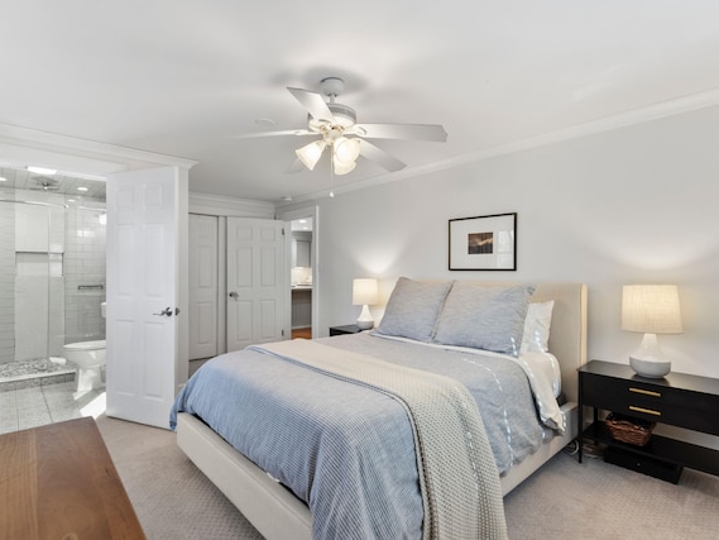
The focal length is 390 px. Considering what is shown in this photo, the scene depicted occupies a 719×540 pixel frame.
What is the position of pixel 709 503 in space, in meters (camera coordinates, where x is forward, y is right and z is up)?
(2.17, 1.91, -1.28)

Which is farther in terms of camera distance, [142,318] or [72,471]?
[142,318]

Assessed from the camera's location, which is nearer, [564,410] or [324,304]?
[564,410]

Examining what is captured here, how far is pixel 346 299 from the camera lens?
15.9ft

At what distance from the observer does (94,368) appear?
4113 mm

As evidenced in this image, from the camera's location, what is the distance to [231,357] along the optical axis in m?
2.50

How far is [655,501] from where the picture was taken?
2.19 meters

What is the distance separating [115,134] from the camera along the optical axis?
2.99m

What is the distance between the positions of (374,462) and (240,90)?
2.11 m

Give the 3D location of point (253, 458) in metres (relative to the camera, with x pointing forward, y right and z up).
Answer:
(1.85, -0.51, -0.91)

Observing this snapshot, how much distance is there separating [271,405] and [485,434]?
3.35 feet

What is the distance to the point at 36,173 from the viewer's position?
3987mm

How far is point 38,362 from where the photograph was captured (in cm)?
439

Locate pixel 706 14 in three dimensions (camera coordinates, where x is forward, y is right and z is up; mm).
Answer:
(1675, 1467, 1078)

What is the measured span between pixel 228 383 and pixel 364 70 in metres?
1.88

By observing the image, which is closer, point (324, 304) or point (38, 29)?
point (38, 29)

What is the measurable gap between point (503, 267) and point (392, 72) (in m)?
1.98

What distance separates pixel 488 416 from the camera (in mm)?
1972

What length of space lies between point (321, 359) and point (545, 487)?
5.00 feet

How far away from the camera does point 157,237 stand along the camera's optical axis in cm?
323

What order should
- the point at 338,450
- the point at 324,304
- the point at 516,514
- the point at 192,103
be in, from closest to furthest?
the point at 338,450, the point at 516,514, the point at 192,103, the point at 324,304

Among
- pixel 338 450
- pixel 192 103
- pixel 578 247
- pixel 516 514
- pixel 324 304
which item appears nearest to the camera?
pixel 338 450

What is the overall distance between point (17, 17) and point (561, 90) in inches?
108
